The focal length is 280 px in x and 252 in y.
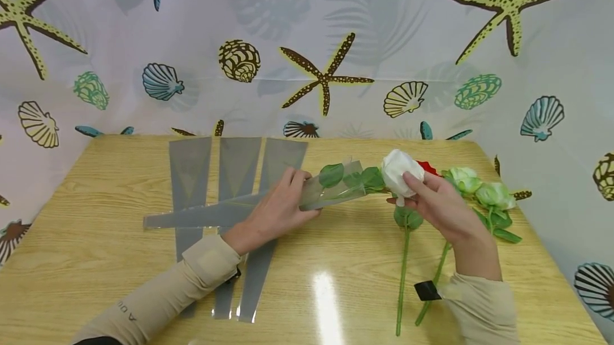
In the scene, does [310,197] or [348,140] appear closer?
[310,197]

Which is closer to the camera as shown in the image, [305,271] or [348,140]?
[305,271]

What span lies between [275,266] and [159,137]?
1.540ft

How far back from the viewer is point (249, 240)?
434 mm

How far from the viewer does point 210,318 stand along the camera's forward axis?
458mm

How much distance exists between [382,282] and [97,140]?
0.740m

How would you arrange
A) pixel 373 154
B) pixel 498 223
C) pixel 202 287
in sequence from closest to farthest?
pixel 202 287 < pixel 498 223 < pixel 373 154

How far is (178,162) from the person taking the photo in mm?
660

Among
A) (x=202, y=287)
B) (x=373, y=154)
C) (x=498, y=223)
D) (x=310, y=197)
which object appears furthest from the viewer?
(x=373, y=154)

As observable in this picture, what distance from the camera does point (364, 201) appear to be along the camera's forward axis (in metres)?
0.622

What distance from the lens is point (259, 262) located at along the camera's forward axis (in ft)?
1.689

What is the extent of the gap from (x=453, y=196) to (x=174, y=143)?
24.19 inches

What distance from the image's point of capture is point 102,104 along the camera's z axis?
600 millimetres

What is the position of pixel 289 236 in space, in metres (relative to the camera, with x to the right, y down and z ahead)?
(-0.033, 0.136, 0.548)

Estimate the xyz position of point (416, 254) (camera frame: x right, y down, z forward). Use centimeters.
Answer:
(20.2, 16.8, 55.0)

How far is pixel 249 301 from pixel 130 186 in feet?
1.238

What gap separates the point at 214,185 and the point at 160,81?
0.265 metres

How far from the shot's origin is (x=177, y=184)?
2.021 feet

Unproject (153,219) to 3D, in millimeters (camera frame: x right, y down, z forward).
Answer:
(-297, 102, 536)

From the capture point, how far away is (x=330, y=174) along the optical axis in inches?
19.45

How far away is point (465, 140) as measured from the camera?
756mm

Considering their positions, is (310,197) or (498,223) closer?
(310,197)

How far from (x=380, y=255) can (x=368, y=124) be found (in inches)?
13.32
